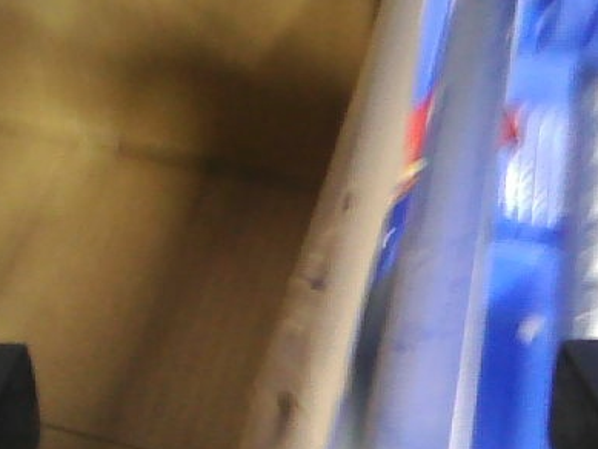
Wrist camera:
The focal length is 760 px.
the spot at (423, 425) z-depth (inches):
9.7
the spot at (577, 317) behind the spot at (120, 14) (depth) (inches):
2.2
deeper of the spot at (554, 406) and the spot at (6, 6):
spot at (6, 6)
